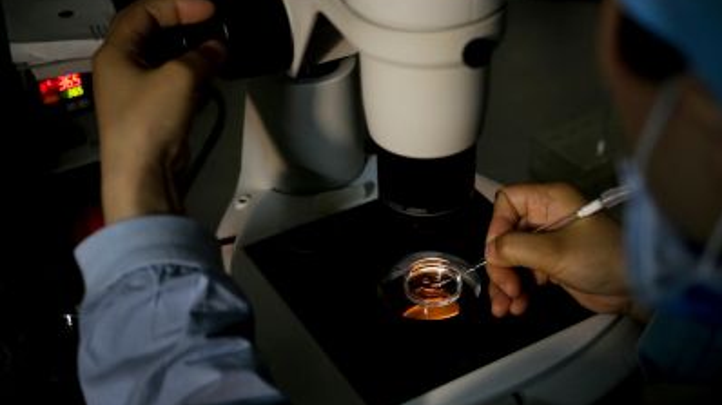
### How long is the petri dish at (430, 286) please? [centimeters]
I'd put the petri dish at (430, 286) at 6.2 cm.

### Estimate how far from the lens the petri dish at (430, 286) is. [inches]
It's roughly 30.2 in from the lens.

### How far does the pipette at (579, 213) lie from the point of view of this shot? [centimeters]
I'd estimate 78.0 cm.

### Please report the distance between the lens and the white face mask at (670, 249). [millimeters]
Roughly 564 mm from the viewpoint.

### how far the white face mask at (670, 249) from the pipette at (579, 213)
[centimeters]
Best guess: 21.8 cm.

